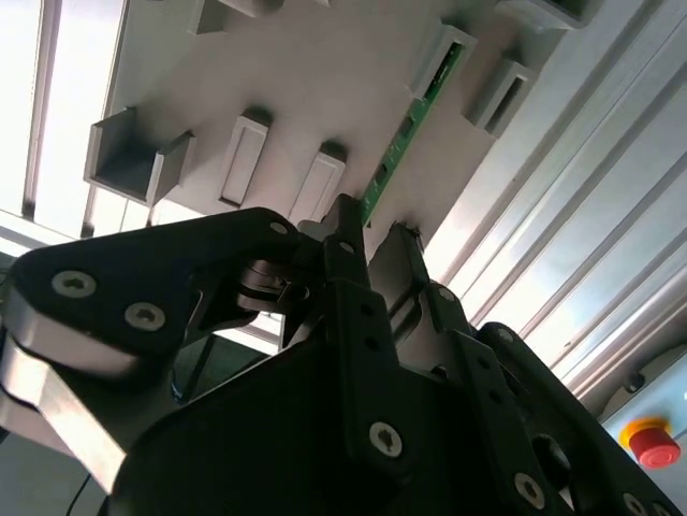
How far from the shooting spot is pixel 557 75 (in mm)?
230

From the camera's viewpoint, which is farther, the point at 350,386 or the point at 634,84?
the point at 634,84

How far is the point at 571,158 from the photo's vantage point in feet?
0.829

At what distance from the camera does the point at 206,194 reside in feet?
0.876

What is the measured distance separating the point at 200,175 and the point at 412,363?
0.198m

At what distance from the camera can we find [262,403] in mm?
70

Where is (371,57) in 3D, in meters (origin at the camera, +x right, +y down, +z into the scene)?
(0.016, -0.104, 0.224)

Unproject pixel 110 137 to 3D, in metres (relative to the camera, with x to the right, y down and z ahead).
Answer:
(-0.123, -0.062, 0.224)

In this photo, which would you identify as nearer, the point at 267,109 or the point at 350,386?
the point at 350,386

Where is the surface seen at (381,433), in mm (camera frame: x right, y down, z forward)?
(6, 28, 66)

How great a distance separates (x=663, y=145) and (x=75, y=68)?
1.121ft

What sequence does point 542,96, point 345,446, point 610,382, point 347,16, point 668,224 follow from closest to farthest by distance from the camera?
point 345,446 → point 347,16 → point 542,96 → point 668,224 → point 610,382

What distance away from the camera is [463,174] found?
0.835 feet

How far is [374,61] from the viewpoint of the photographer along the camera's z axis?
225mm

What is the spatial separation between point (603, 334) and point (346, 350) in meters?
0.314

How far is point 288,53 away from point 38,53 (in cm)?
14.2

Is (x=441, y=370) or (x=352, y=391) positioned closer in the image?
(x=352, y=391)

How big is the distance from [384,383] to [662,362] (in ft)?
1.080

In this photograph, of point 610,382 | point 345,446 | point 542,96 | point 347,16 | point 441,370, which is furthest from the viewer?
point 610,382

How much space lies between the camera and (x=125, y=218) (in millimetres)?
287

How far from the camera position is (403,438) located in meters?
0.067

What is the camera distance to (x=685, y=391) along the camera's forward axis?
0.293 meters

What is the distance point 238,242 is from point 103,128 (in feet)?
0.523
